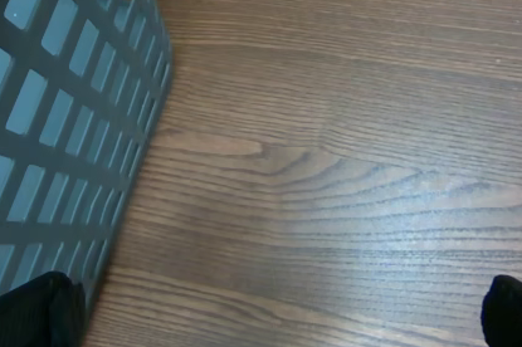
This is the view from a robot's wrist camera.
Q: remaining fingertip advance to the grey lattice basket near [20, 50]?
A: about 3.7 in
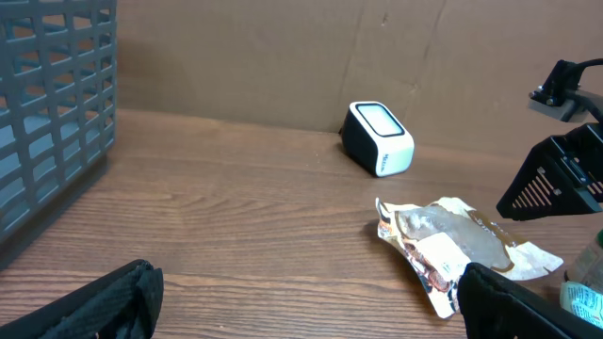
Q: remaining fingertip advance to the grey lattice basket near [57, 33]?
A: about 8.1 in
